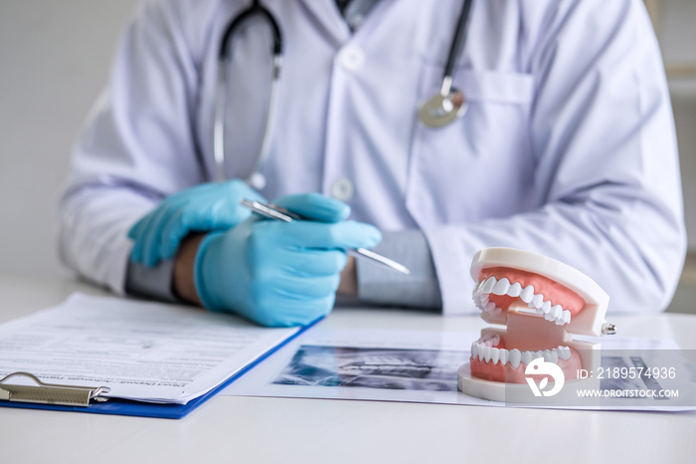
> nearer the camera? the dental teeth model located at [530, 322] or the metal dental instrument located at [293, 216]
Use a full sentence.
Comparing the dental teeth model located at [530, 322] with the metal dental instrument located at [293, 216], the nearer to the camera is the dental teeth model.
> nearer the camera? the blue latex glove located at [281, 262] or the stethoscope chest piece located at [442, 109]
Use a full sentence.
Comparing the blue latex glove located at [281, 262] with the stethoscope chest piece located at [442, 109], the nearer to the camera is the blue latex glove.
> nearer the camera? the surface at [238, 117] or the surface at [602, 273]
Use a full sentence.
Comparing the surface at [238, 117] with the surface at [602, 273], the nearer to the camera is the surface at [602, 273].
